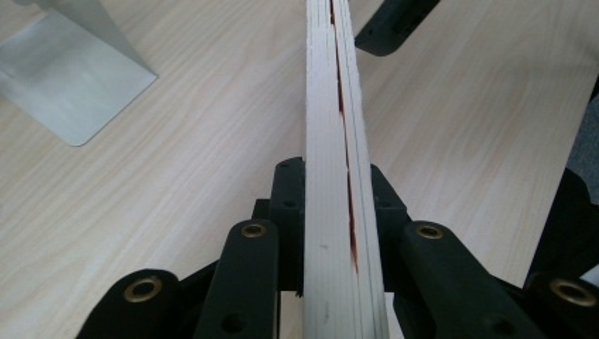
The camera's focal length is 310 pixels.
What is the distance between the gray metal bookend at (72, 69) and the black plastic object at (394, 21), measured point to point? approx. 26.1cm
